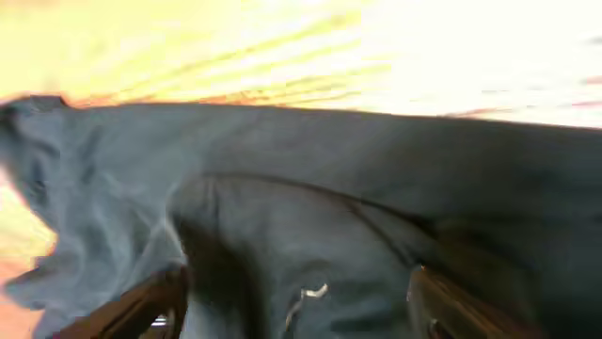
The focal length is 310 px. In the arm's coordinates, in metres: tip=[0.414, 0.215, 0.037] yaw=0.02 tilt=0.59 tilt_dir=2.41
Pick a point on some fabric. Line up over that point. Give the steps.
Fabric: pixel (299, 201)
Going straight down, the gripper lands at: (340, 245)
Offset right in the picture ≈ -0.020 m
Offset up in the picture ≈ 0.018 m
Picture right, in the arm's axes = (cos(yaw), sin(yaw)) = (cos(0.02), sin(0.02)) = (1.000, 0.020)
Picture up, in the arm's axes = (-sin(yaw), cos(yaw)) = (-0.020, 1.000)
Move = offset right × picture right + offset up × picture up = -0.020 × (1.000, 0.020) + 0.018 × (-0.020, 1.000) = (-0.020, 0.018) m
Target = tip + move = (0.414, 0.215) + (-0.020, 0.018) = (0.394, 0.233) m
Length of the move = √((-0.020)² + 0.018²) = 0.027 m
Lined up to begin with (within 0.02 m)? 0.027 ≥ 0.02, so no
